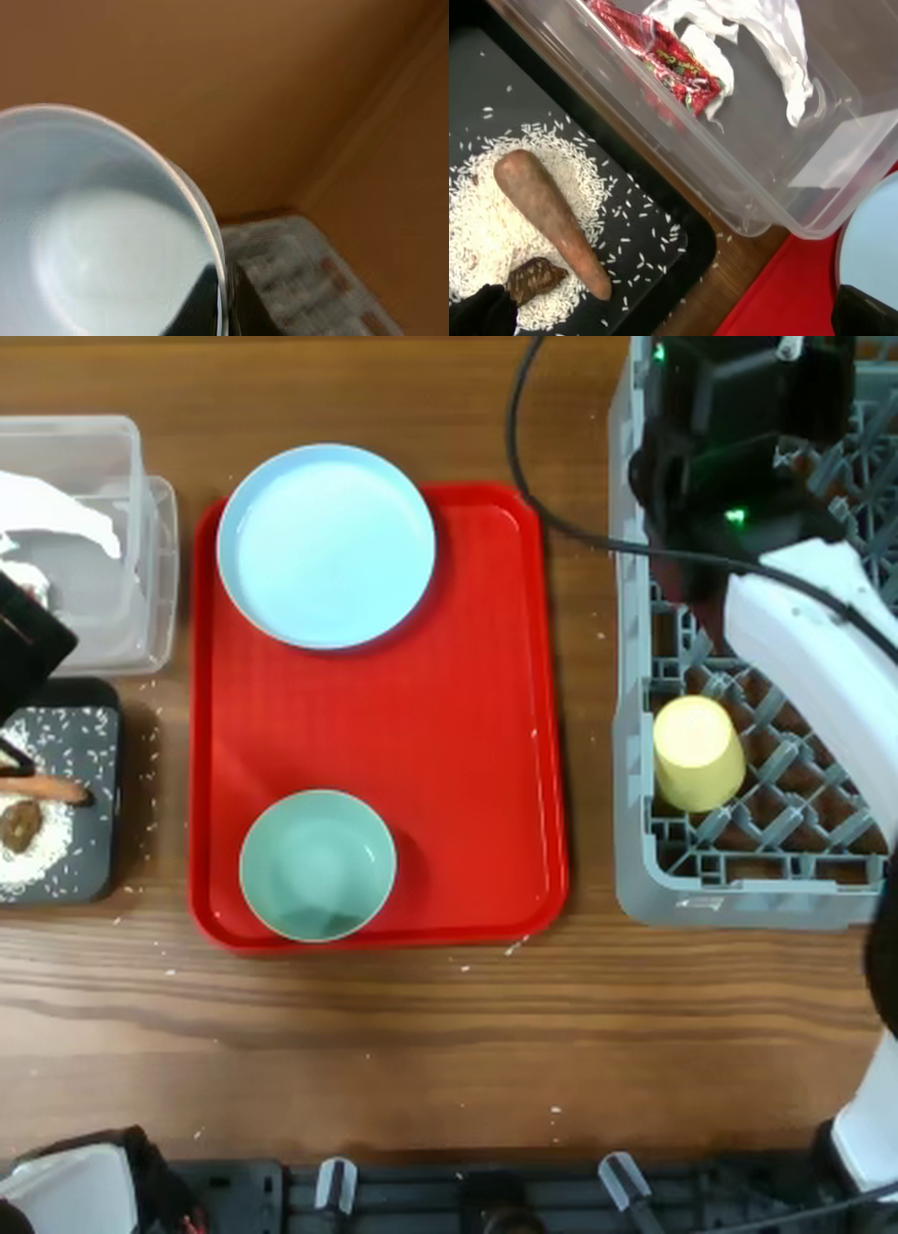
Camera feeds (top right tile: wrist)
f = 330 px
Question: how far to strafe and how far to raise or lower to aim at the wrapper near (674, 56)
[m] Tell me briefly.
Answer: The move is 0.000 m right and 0.049 m up.

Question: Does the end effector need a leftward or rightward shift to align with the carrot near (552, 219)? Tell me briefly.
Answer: Left.

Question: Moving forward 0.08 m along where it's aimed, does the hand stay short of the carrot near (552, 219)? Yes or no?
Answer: yes

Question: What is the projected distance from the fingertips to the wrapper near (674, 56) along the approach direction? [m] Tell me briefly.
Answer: 0.212 m ahead.

